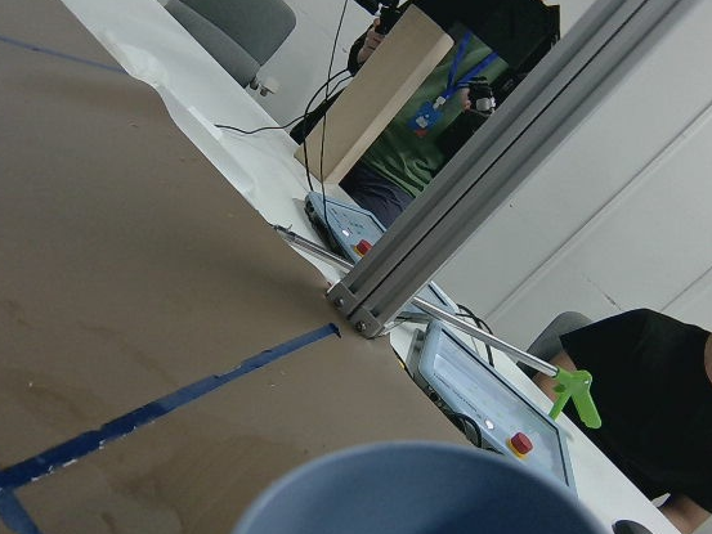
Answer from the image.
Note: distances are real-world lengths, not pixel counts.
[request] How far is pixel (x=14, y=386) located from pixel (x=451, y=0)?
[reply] Best guess: 108.9 centimeters.
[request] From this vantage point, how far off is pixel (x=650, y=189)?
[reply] I'd say 222.8 centimeters.
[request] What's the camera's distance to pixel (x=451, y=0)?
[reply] I'd say 114.5 centimeters.
